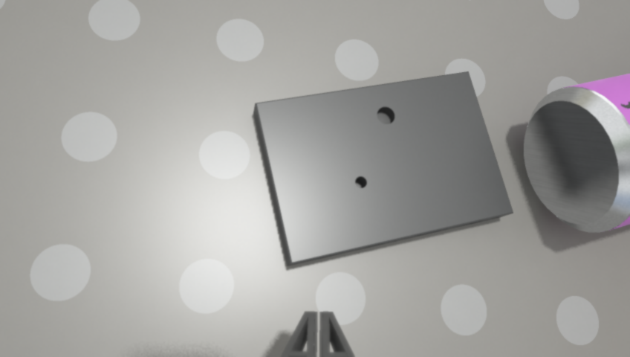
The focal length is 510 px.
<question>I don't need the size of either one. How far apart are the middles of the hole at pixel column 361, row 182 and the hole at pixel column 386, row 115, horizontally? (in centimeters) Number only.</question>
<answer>2.8</answer>
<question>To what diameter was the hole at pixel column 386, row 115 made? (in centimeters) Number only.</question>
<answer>0.7</answer>
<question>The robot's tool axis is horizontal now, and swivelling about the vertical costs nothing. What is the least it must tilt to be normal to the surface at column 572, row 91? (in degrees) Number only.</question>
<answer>20</answer>
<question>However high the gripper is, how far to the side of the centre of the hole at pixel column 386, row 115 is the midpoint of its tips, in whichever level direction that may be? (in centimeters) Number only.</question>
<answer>8.1</answer>
